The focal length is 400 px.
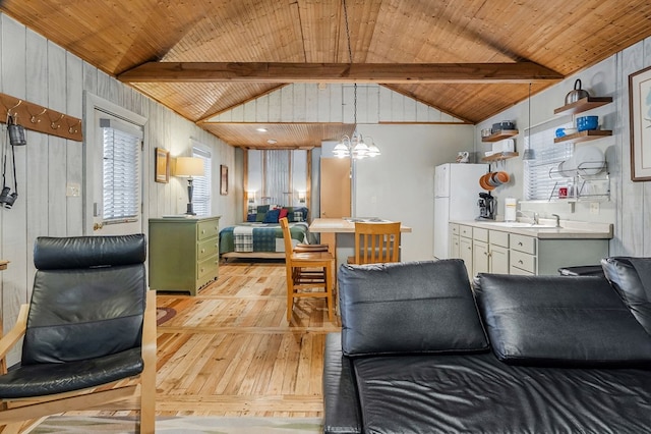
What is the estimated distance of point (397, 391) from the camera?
1.45 meters

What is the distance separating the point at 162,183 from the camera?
17.0ft

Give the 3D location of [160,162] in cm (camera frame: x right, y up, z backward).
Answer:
(-208, 68, -503)

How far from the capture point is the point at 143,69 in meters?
4.09

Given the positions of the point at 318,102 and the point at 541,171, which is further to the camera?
the point at 318,102

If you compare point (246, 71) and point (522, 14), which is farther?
point (246, 71)

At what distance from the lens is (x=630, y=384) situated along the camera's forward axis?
1.51m

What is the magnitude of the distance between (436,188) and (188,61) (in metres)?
4.10

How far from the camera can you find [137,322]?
233 centimetres

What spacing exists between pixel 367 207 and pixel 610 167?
3.61 metres

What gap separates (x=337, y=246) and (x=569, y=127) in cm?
263

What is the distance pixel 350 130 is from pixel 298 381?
17.1 feet

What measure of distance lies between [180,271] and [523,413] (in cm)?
424

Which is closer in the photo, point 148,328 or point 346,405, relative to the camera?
point 346,405

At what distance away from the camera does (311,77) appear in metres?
4.17

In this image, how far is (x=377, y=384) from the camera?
150cm

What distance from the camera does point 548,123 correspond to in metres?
4.58

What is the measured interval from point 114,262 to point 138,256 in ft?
0.46

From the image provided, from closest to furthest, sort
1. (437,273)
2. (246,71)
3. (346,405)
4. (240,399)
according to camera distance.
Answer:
(346,405)
(437,273)
(240,399)
(246,71)

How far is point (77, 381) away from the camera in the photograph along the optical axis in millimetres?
1772

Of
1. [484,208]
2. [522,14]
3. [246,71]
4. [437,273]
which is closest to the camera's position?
[437,273]

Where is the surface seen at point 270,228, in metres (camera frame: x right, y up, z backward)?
(-1.00, -0.21, -7.22)

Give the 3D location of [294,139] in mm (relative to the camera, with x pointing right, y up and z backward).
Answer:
(-624, 1566, -8039)
